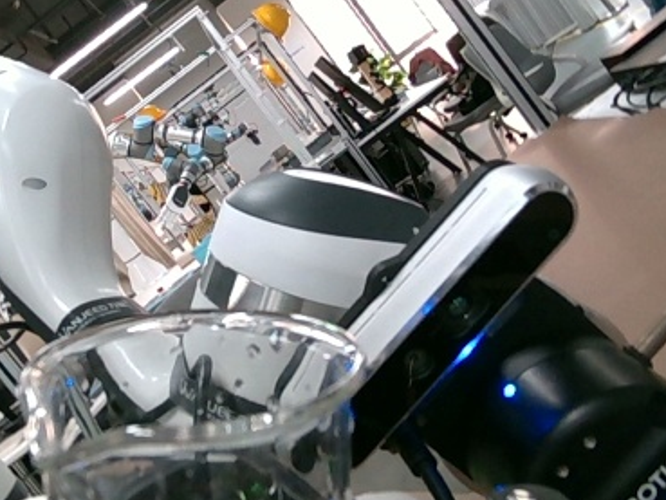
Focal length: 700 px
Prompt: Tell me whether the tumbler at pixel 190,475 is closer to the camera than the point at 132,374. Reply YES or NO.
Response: YES

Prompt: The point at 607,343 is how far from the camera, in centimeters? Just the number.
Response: 22.9

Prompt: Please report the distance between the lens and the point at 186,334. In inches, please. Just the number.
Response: 5.2

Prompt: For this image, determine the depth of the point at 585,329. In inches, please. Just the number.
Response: 9.1

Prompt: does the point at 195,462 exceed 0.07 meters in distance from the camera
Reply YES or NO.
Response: YES

